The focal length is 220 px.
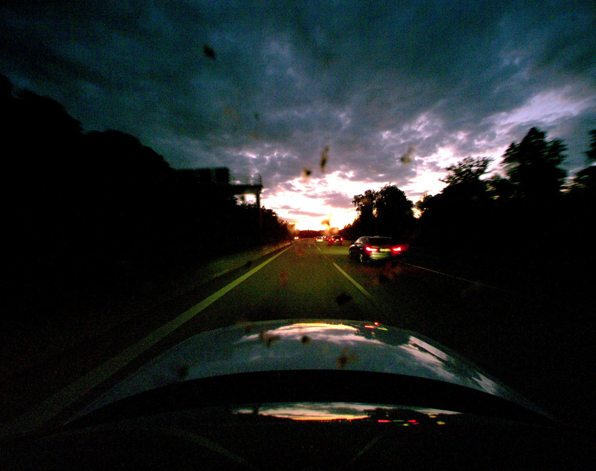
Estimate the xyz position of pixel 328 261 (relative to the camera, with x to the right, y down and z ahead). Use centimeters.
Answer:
(150, 150, 1259)

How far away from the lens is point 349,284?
21.6 ft

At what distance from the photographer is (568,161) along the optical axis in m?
64.3

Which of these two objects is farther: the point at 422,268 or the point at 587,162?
the point at 587,162

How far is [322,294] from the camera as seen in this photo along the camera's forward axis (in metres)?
5.58

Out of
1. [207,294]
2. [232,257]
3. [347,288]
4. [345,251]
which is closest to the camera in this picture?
[207,294]

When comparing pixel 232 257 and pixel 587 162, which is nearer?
pixel 232 257

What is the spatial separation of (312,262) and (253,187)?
561 inches

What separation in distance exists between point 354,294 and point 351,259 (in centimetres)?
815

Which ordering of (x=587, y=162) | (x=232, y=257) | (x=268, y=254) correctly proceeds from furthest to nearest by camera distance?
(x=587, y=162), (x=268, y=254), (x=232, y=257)

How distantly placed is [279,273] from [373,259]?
4.21m

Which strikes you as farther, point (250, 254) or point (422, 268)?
point (250, 254)

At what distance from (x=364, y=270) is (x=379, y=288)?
307 centimetres

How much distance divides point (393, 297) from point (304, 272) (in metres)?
4.05

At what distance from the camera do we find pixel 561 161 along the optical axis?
6458cm

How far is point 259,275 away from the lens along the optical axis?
8.30 metres

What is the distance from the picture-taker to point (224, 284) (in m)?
6.71

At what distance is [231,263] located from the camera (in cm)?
1032

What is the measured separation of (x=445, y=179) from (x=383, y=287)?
266 ft

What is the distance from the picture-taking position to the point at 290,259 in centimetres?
1365

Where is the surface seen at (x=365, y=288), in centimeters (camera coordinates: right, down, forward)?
(171, 145, 601)

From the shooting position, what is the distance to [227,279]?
24.5 feet

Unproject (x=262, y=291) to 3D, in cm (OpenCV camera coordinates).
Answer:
(-103, 149, 584)
